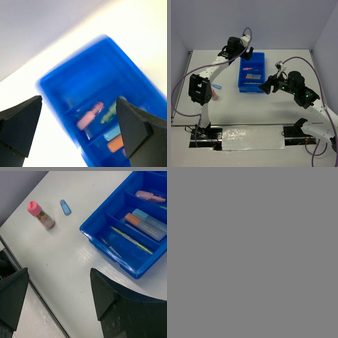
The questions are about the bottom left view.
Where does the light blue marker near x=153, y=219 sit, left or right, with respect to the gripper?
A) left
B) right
B

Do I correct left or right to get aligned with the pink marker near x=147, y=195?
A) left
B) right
B

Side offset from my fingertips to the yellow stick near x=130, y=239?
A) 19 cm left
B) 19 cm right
B

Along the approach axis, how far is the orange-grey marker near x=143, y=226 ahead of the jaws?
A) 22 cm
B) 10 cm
A

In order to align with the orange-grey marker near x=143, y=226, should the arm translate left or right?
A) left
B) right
B

